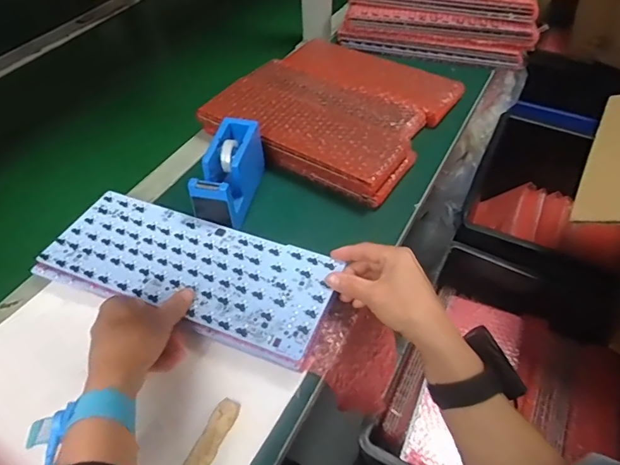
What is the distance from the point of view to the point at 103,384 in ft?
1.07

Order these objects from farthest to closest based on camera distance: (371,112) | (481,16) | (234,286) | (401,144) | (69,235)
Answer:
1. (481,16)
2. (371,112)
3. (401,144)
4. (69,235)
5. (234,286)

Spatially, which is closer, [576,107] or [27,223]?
[27,223]

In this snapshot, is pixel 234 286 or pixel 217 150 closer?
pixel 234 286

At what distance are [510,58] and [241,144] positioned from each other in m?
0.53

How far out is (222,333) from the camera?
43.8 cm

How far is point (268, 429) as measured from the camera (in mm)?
414

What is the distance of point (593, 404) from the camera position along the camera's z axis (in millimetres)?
729

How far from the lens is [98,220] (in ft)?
1.76

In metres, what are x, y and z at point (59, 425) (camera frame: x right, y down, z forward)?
(-0.172, 0.133, 0.318)

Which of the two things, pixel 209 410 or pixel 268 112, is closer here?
pixel 209 410

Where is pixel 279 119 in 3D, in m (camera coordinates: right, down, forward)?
(-0.043, -0.156, 0.638)

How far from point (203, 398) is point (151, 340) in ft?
0.28

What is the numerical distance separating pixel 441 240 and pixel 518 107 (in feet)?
1.82

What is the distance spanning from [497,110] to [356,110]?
1.00 meters

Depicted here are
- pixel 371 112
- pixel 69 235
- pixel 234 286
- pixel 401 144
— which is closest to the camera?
pixel 234 286

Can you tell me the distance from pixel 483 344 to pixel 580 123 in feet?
4.43

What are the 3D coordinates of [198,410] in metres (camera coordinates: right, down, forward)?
(-0.103, 0.164, 0.425)

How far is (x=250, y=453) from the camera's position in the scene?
15.87 inches

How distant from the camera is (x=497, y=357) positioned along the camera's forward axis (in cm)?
44.4

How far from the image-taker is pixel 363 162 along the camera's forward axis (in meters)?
0.57

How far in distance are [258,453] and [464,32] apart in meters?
0.73

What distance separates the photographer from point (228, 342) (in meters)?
0.44
